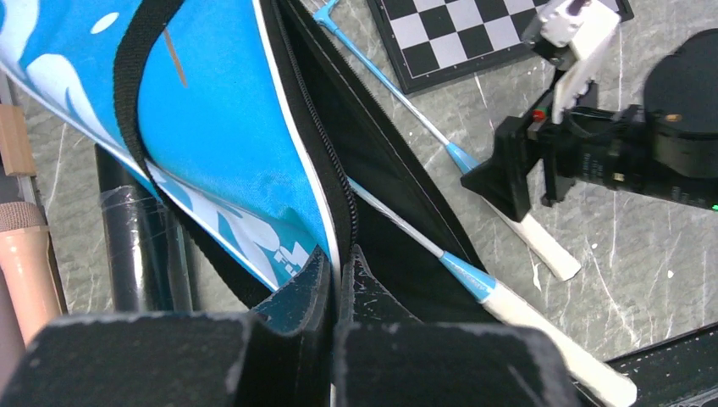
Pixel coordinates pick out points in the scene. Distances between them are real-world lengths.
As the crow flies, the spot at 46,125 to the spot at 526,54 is 54.6 cm.
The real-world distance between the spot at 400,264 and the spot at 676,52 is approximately 21.1 cm.
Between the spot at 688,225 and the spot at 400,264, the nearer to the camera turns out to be the spot at 400,264.
